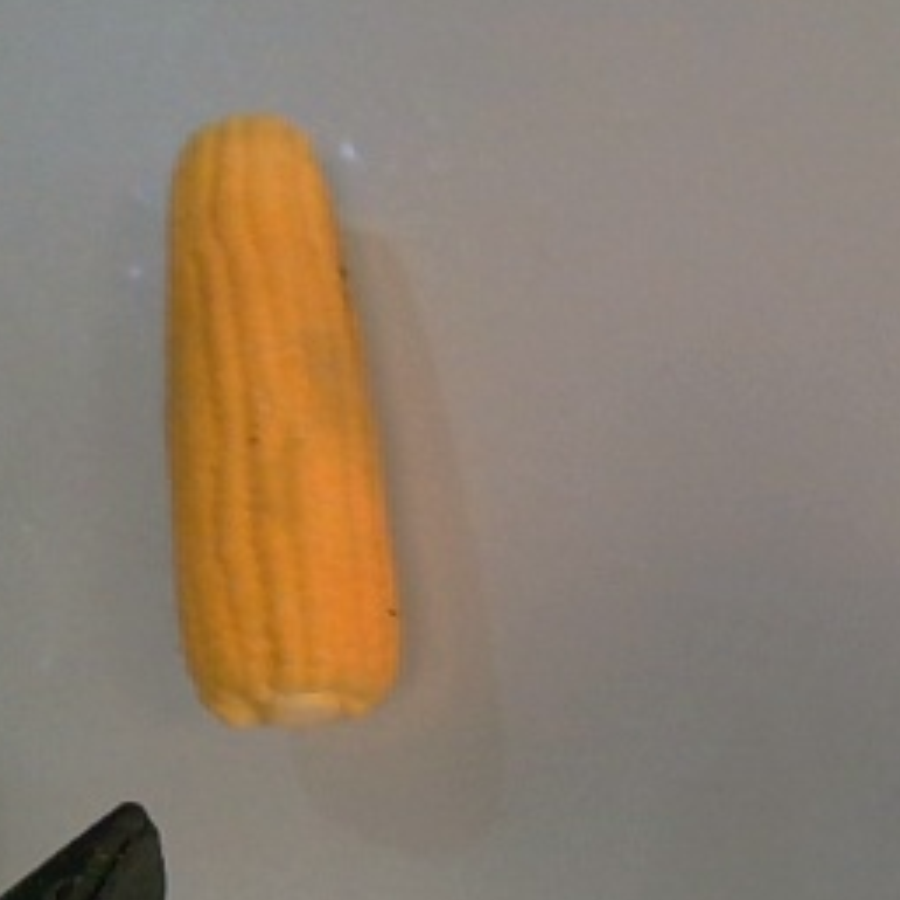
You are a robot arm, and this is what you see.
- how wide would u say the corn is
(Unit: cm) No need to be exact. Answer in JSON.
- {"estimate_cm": 5}
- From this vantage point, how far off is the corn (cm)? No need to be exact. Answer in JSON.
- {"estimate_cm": 32}
